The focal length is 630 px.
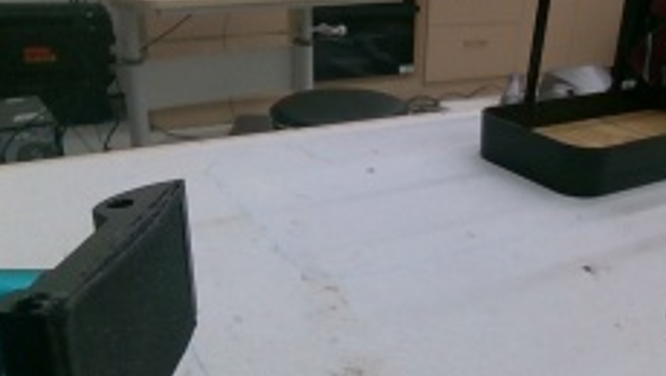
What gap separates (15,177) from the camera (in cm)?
37.4

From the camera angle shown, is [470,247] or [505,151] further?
[505,151]

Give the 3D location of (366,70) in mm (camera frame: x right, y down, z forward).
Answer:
(130, -442, 2373)

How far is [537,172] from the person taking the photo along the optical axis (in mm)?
366

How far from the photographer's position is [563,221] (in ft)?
1.054

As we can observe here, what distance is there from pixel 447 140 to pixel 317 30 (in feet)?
6.156

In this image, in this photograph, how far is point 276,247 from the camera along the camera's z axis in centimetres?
29.5

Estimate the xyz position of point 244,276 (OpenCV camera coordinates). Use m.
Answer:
(-0.037, 0.038, 0.271)

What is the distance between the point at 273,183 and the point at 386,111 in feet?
3.349

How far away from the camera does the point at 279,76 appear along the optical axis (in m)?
2.149

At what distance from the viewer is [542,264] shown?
10.93 inches

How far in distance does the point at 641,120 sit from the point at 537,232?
222 mm

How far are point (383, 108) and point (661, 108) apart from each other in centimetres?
92.7

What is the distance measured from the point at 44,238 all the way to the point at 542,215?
24.8 cm

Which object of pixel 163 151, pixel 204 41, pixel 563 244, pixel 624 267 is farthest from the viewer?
pixel 204 41

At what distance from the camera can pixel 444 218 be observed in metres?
0.324

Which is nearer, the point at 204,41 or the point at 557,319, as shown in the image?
the point at 557,319

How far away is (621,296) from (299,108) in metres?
1.178

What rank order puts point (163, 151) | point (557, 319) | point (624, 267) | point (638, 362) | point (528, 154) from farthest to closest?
point (163, 151) → point (528, 154) → point (624, 267) → point (557, 319) → point (638, 362)

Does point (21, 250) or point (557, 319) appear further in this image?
point (21, 250)

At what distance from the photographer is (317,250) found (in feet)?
0.954

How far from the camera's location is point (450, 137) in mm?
456

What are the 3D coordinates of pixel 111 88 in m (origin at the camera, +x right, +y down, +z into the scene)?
(-0.812, -0.369, 2.370)
